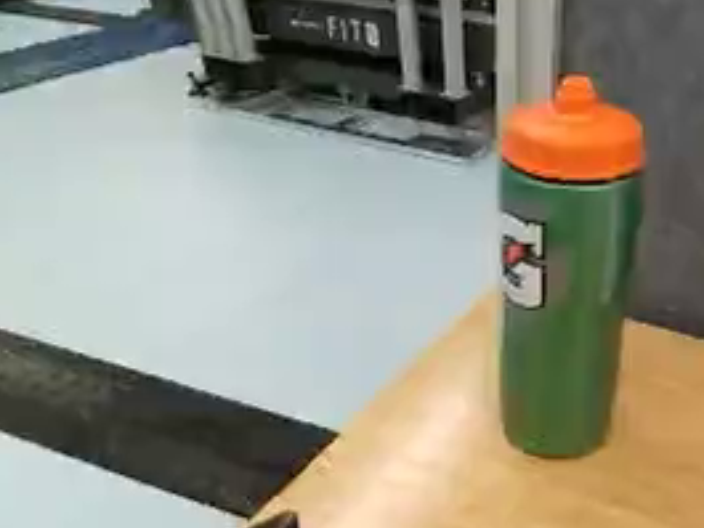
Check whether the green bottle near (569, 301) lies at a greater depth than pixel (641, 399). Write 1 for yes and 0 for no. 0
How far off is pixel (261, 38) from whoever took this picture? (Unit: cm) 309.4 centimetres
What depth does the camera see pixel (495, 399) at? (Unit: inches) 17.4 inches
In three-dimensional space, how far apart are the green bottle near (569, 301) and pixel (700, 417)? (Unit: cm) 16.8 centimetres
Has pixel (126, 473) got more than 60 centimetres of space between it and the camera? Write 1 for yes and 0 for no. 1
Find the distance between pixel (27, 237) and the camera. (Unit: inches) 96.5 inches
